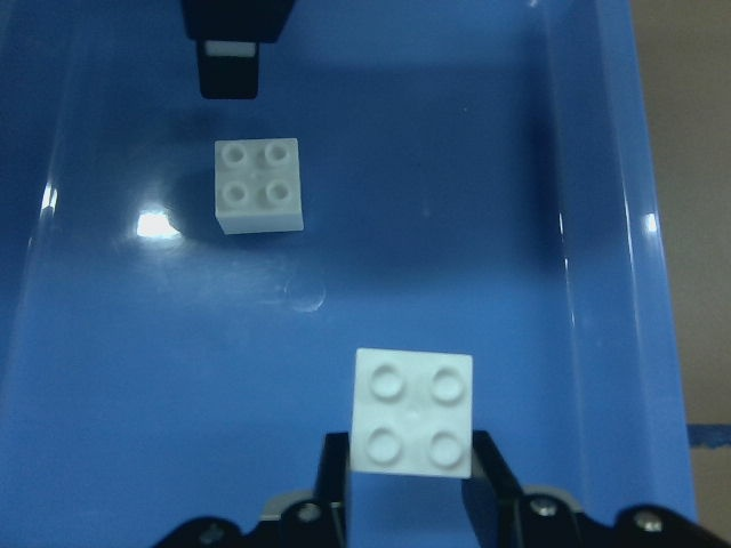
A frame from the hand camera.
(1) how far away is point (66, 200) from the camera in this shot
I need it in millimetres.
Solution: approximately 215 millimetres
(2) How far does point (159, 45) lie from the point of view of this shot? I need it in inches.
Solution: approximately 9.3 inches
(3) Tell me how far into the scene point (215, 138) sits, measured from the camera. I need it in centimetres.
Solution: approximately 22.6 centimetres
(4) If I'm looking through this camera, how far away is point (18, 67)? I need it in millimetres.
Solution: approximately 210 millimetres
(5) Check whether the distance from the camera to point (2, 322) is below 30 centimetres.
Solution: yes
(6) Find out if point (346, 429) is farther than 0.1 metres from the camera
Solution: yes
